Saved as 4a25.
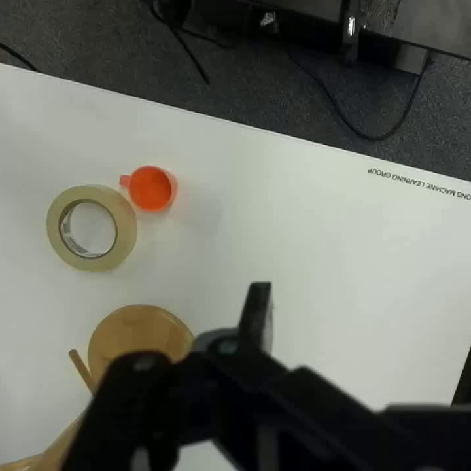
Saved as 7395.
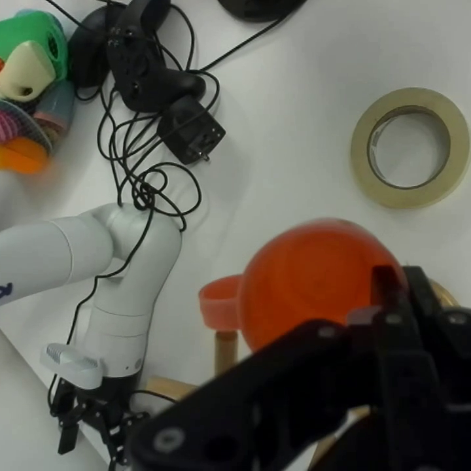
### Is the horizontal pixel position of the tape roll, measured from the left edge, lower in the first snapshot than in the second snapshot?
Yes

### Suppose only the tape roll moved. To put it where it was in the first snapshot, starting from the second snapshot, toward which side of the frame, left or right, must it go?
Left

